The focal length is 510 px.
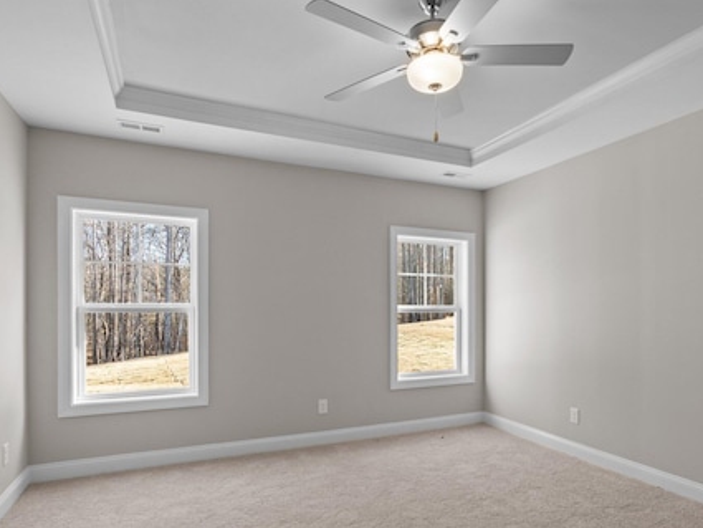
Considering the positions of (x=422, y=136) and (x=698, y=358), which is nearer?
(x=698, y=358)

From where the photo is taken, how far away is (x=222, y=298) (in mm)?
4264

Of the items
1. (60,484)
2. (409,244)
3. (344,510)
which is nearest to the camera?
(344,510)

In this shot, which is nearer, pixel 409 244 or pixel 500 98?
pixel 500 98

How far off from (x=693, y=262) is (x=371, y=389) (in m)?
2.82

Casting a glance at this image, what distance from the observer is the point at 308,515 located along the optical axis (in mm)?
3003

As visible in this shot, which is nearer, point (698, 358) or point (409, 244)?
point (698, 358)

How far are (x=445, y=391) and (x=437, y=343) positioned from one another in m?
0.50

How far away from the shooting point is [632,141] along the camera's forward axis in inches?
146

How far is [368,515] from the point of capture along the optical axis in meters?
2.98

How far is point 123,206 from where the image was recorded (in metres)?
4.02

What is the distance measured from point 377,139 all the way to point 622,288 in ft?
7.28

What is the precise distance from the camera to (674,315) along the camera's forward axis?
10.9 feet

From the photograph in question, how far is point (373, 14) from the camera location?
8.37ft

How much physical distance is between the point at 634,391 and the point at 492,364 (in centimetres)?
170

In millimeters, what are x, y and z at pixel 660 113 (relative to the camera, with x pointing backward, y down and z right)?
(-3285, -986, 2039)

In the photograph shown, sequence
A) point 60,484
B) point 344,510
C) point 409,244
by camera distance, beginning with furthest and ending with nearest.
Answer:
point 409,244
point 60,484
point 344,510

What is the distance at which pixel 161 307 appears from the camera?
4.15 metres

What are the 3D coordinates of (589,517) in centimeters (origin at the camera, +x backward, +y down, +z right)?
(-285, 149, 140)

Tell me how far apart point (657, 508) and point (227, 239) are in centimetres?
361

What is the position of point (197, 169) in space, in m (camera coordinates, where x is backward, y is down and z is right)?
(-4.27, -0.74, -1.21)

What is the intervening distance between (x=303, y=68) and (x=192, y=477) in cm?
287

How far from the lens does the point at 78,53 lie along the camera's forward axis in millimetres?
2790
